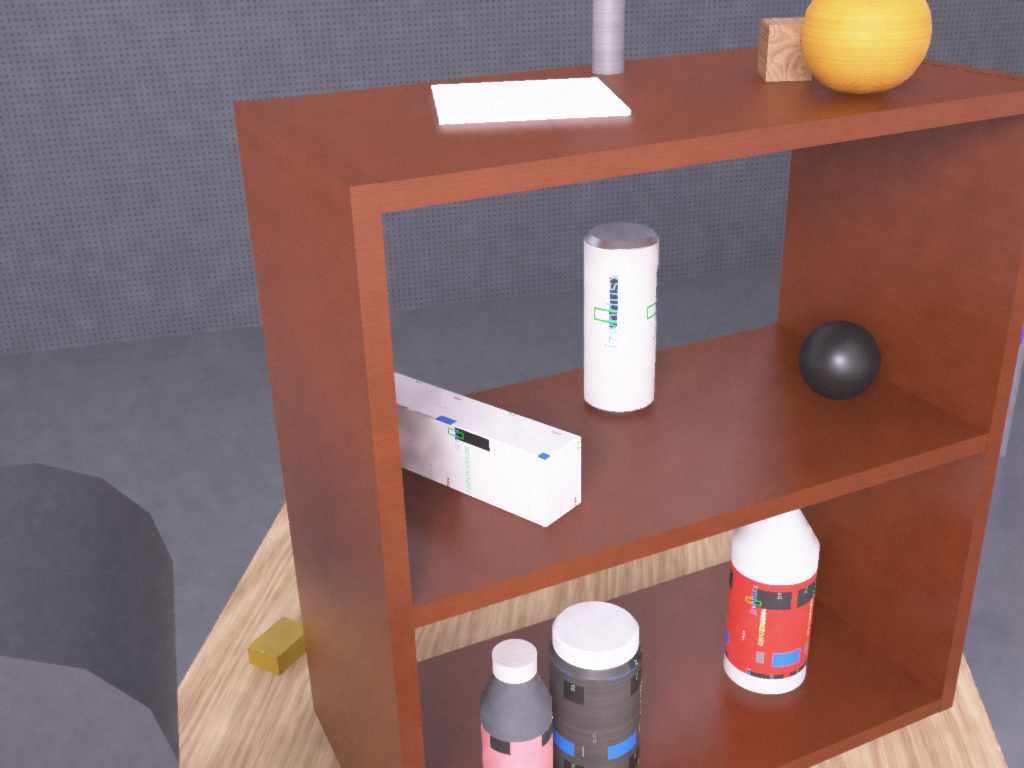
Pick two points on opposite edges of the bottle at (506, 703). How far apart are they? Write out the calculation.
Real size ≈ 4.8 cm
Edges: (480, 703), (551, 703)
Size in pixels = 551 − 480 = 71 px
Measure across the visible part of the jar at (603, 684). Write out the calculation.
Real size ≈ 6.3 cm
Edges: (549, 684), (640, 684)
Size in pixels = 640 − 549 = 91 px
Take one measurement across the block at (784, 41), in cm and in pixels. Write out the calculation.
Real size ≈ 3.9 cm
Edges: (784, 18), (784, 81)
Size in pixels = 81 − 18 = 63 px
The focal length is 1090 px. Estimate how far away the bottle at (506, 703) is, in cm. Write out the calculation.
Distance from the camera = focal length × real size ÷ size in pixels = 1090 × 4.8 ÷ 71 = 73.7 cm
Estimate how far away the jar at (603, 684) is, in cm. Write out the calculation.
Distance from the camera = focal length × real size ÷ size in pixels = 1090 × 6.3 ÷ 91 = 75.5 cm
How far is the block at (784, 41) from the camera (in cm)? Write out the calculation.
Distance from the camera = focal length × real size ÷ size in pixels = 1090 × 3.9 ÷ 63 = 67.5 cm
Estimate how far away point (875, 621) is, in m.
0.93
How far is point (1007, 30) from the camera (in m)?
3.90
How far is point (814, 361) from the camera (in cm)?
80.2
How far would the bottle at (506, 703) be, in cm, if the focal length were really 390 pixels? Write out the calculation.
Distance from the camera = focal length × real size ÷ size in pixels = 390 × 4.8 ÷ 71 = 26.4 cm
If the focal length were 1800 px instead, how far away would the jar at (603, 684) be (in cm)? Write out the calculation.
Distance from the camera = focal length × real size ÷ size in pixels = 1800 × 6.3 ÷ 91 = 124.6 cm
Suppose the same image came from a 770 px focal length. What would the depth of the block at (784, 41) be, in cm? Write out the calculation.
Distance from the camera = focal length × real size ÷ size in pixels = 770 × 3.9 ÷ 63 = 47.7 cm
